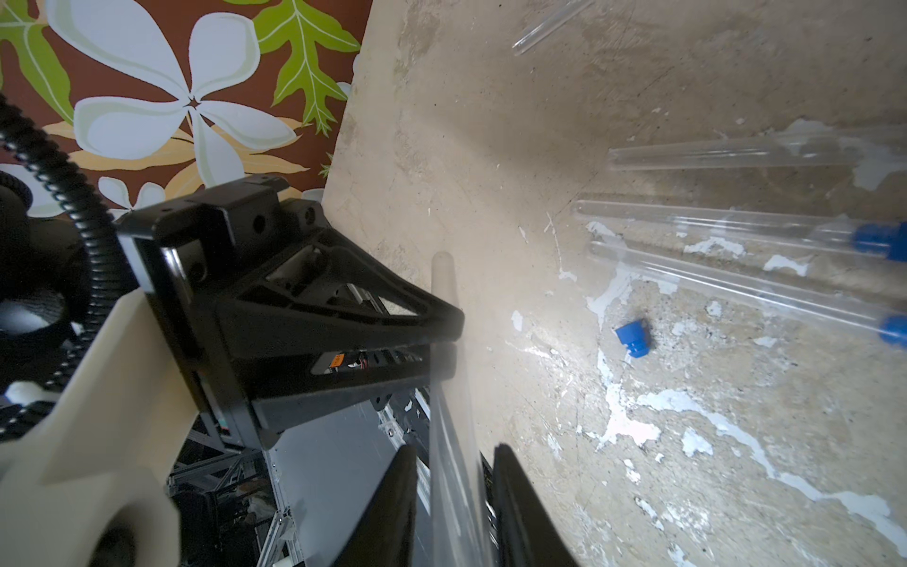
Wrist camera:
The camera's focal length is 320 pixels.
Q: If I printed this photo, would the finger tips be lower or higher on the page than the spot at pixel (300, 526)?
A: higher
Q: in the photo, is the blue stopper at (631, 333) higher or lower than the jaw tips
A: higher
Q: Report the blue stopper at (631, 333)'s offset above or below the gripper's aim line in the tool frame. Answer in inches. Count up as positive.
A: -1.3
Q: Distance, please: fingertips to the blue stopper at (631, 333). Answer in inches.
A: 6.5
